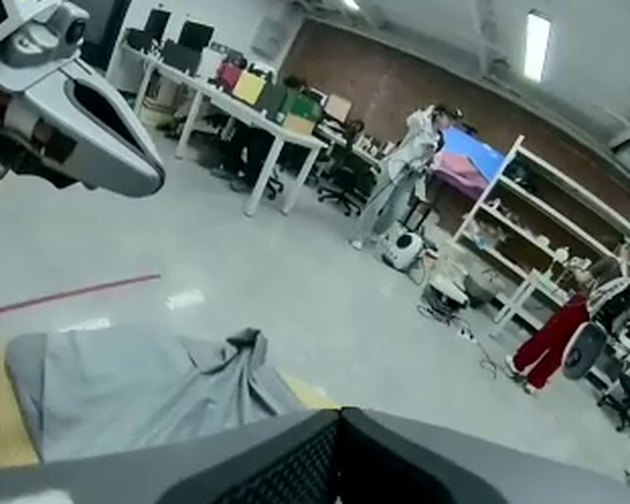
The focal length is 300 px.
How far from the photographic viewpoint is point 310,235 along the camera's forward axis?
288.4 centimetres

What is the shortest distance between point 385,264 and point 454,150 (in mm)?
2155

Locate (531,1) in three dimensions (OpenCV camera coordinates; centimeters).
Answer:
(191.5, -233.9, 191.9)

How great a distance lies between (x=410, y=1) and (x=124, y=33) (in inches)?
160.26

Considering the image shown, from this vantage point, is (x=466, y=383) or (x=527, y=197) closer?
(x=466, y=383)

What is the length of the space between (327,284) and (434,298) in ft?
3.667

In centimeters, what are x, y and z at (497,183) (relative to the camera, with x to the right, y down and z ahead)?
(247.6, -96.4, 369.8)

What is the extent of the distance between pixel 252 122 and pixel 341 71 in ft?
12.054

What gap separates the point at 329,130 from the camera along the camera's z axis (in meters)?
4.749

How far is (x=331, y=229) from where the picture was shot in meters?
3.248

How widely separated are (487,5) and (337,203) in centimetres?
308.1

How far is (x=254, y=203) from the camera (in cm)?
253.9

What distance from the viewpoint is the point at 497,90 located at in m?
3.715

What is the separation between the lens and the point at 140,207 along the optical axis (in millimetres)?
1955

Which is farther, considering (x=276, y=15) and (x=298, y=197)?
(x=276, y=15)

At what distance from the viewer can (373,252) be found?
327.6 cm

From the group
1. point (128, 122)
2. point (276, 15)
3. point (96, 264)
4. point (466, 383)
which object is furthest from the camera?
point (276, 15)

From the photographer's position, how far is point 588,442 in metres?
1.765

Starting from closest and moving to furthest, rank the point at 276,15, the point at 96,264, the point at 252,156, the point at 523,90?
the point at 96,264 < the point at 252,156 < the point at 523,90 < the point at 276,15

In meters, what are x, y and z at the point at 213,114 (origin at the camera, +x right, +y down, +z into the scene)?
(-1.238, -1.657, 3.468)

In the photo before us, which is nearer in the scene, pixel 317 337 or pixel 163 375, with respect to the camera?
pixel 163 375

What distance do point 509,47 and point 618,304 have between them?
3.218 metres

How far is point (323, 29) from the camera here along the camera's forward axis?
528.6 cm
